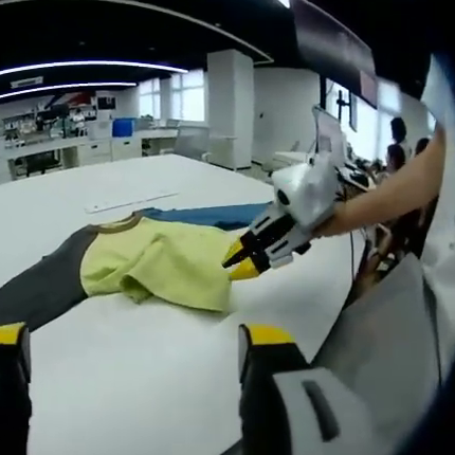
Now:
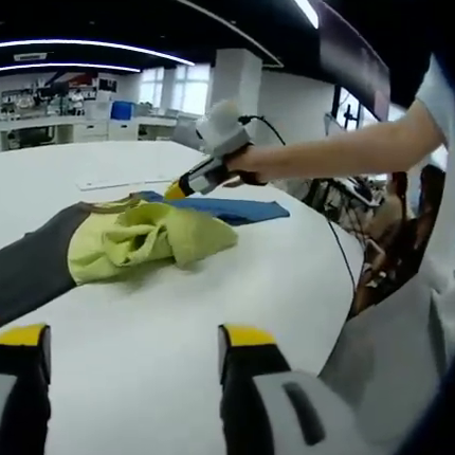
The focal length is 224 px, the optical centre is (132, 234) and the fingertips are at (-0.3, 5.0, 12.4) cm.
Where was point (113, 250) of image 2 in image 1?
[121, 264]
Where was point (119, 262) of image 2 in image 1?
[126, 275]
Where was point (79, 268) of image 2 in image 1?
[92, 282]
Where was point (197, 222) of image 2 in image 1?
[196, 232]
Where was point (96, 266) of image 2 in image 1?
[107, 279]
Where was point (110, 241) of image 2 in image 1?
[118, 257]
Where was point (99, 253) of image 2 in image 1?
[110, 268]
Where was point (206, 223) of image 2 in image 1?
[205, 233]
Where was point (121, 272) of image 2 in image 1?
[129, 283]
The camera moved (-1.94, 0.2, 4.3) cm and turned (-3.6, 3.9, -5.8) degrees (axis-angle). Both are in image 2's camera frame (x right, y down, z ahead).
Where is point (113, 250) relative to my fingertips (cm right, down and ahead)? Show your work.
Same point in image 1: (121, 264)
Lens distortion: small
Corrected for the turn = (121, 264) rotated by (3.6, -3.9, 5.8) degrees = (104, 248)
Parallax in x = 104 - 113 = -9 px, too small to triangulate
Estimated depth ≈ 30.0 cm
Right of the camera = (x - centre x) * depth / focal length = (113 - 132) * 30.0 / 224 = -2.5 cm
Down from the camera = (y - centre y) * depth / focal length = (250 - 234) * 30.0 / 224 = 2.1 cm
Offset = (right, down, depth) - fingertips = (-2.5, 2.1, 30.0) - (-0.3, 5.0, 12.4) = (-2.2, -2.9, 17.6) cm
Between the fingers? no
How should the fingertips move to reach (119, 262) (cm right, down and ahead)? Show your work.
Same point in image 1: (126, 275)
Lens distortion: too large to triangulate
Estimated depth ≈ 27.8 cm
Right of the camera = (x - centre x) * depth / focal length = (119 - 132) * 27.8 / 224 = -1.6 cm
Down from the camera = (y - centre y) * depth / focal length = (262 - 234) * 27.8 / 224 = 3.5 cm
Offset = (right, down, depth) - fingertips = (-1.6, 3.5, 27.8) - (-0.3, 5.0, 12.4) = (-1.3, -1.5, 15.4) cm
Between the fingers? no
